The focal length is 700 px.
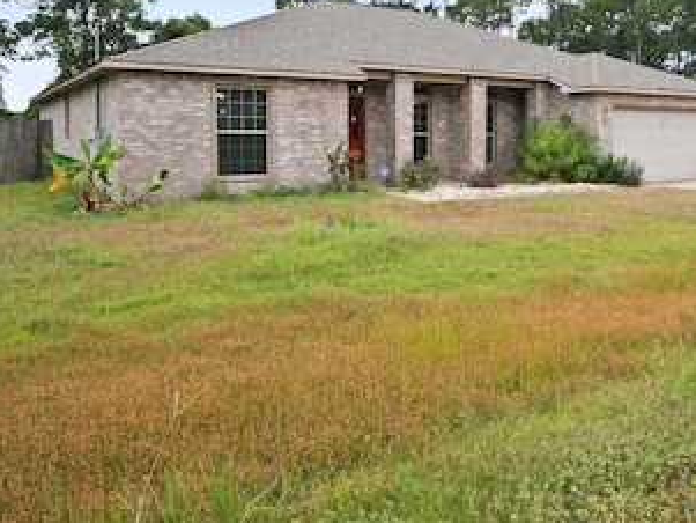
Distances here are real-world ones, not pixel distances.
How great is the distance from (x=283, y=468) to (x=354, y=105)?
47.9 feet

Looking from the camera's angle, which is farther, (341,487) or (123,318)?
(123,318)

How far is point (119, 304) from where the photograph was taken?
22.6 ft

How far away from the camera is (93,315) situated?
6538 mm

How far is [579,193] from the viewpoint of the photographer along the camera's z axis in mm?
15239

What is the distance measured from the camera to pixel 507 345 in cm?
488

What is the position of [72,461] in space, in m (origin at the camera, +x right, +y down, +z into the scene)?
(-1.22, 0.90, 3.75)

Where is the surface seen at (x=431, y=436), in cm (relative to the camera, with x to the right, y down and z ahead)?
(46, 89, 375)

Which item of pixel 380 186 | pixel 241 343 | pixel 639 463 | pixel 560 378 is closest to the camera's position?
pixel 639 463

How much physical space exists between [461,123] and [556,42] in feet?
131

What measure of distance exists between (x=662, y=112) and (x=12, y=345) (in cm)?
1755

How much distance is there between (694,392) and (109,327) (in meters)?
4.41

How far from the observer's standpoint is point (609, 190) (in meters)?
15.7

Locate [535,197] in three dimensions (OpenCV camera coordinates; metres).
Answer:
(4.01, -1.34, 14.46)

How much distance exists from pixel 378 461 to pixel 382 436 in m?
0.25

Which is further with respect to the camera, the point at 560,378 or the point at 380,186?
the point at 380,186

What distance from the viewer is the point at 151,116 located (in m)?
14.5

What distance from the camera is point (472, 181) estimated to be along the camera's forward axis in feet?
54.8

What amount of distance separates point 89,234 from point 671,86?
49.9 ft

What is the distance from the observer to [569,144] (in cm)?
1741

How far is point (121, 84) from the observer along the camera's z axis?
1430 centimetres

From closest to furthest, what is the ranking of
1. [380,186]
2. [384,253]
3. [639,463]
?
[639,463]
[384,253]
[380,186]

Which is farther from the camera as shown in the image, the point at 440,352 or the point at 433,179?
the point at 433,179
